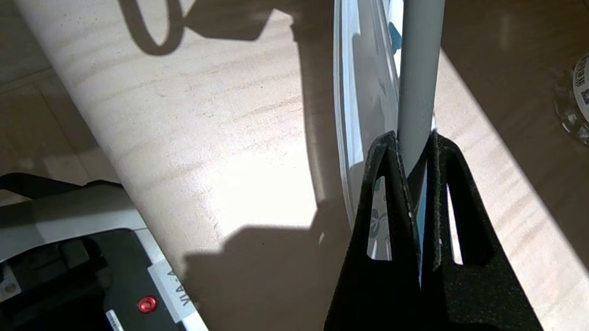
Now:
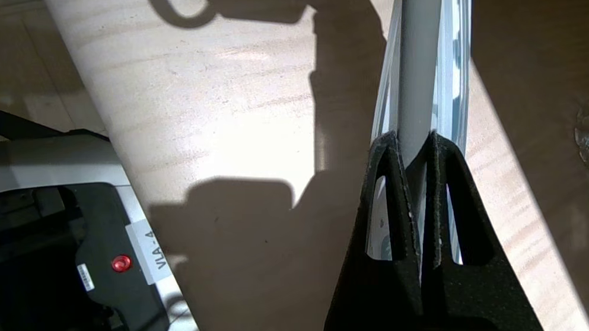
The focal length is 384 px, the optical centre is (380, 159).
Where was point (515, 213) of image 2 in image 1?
[505, 189]
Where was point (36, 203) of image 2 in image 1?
[62, 256]
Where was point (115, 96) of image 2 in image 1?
[111, 125]
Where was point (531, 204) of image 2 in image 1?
[521, 179]
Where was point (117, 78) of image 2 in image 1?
[111, 108]
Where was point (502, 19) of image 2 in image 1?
[467, 9]
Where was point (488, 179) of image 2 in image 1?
[474, 160]
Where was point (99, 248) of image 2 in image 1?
[125, 292]
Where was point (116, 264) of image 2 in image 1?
[142, 306]
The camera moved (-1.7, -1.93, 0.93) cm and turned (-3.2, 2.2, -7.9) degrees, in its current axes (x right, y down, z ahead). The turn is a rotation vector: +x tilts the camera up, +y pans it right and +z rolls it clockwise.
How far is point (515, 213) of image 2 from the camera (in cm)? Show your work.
In image 1: (505, 189)
Lens distortion: small
Corrected for the turn = (505, 189) rotated by (3.2, -2.2, 7.9) degrees = (485, 183)
Parallax in x = 485 − 515 = -30 px
Pixels from centre = 485 − 380 = 105 px
Depth = (focal length × move right − pixels from centre × move ahead) ÷ parallax = (384 × (-1.7) − 105 × 0.93) ÷ (-30) = (-652.8 − 97.65) ÷ (-30) = -750.45 ÷ (-30) = 25.0 cm
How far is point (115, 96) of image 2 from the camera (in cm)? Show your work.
In image 1: (111, 125)
Lens distortion: small
Corrected for the turn = (111, 125) rotated by (3.2, -2.2, 7.9) degrees = (95, 63)
Parallax in y = 63 − 96 = -33 px
Pixels from centre = 63 − 159 = -96 px
Depth = (focal length × move down − pixels from centre × move ahead) ÷ parallax = (384 × (-1.93) − (-96) × 0.93) ÷ (-33) = (-741.12 − (-89.28)) ÷ (-33) = -651.84 ÷ (-33) = 19.8 cm
